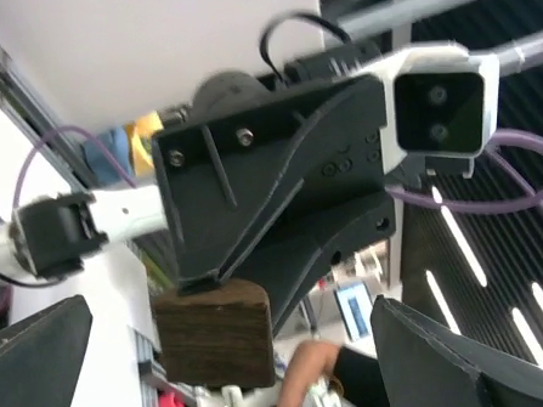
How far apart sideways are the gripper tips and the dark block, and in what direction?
Left by 4 millimetres
